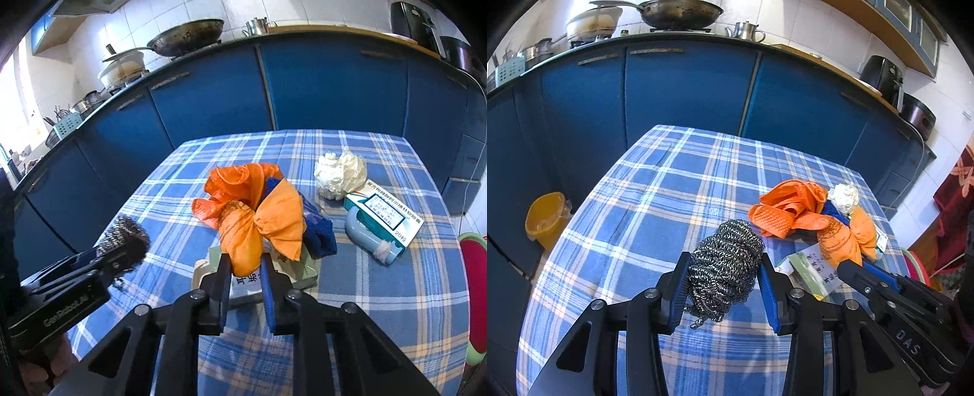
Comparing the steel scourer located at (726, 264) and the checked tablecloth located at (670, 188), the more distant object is the checked tablecloth.
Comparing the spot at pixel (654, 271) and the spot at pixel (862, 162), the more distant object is the spot at pixel (862, 162).
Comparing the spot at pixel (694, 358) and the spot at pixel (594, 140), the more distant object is the spot at pixel (594, 140).
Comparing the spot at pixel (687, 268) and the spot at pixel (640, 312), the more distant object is the spot at pixel (687, 268).
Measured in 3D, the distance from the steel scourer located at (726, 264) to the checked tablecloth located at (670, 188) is 17.6 cm.
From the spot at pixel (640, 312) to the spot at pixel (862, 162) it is 89.8 cm.
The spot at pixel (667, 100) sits 46.4 cm from the camera.
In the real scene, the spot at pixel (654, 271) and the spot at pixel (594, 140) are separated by 60.1 cm, point to point.
